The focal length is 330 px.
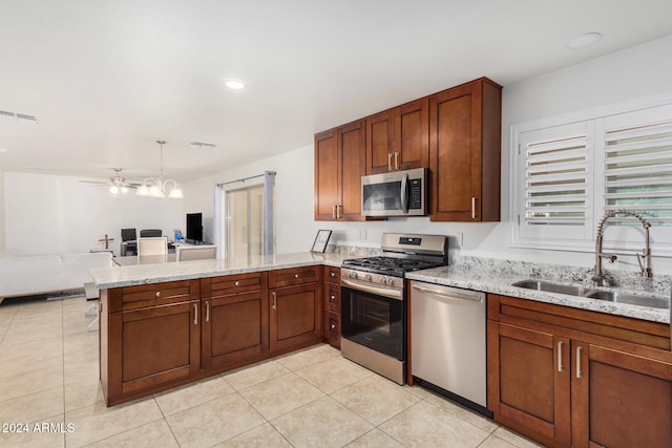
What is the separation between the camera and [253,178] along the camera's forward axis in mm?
5871

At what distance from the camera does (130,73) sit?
238 cm

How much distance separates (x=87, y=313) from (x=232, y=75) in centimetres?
409

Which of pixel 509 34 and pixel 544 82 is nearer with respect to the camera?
pixel 509 34

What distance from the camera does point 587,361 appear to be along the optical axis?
5.64 ft

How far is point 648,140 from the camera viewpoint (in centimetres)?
204

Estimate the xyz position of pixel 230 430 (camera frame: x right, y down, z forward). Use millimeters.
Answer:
(-661, 1295, 2070)

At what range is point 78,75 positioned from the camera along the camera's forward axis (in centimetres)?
239

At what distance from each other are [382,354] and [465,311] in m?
0.86

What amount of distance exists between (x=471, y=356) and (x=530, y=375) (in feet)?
1.17

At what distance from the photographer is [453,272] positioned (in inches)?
103

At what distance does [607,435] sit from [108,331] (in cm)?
301

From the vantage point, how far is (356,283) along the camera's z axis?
9.69 ft

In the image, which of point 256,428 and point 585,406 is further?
point 256,428

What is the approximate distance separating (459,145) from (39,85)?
327 cm

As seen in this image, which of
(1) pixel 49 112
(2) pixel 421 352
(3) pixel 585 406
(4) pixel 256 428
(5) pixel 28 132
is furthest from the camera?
(5) pixel 28 132

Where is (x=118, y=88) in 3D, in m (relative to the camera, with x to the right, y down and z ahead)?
(-1.74, -1.08, 2.64)

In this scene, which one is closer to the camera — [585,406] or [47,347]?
[585,406]

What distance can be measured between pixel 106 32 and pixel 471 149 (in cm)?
244

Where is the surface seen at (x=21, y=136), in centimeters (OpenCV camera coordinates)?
(-384, -106, 404)

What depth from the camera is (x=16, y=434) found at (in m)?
2.04

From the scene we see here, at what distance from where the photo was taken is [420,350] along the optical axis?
251cm

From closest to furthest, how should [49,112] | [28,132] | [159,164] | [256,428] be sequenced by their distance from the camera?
1. [256,428]
2. [49,112]
3. [28,132]
4. [159,164]
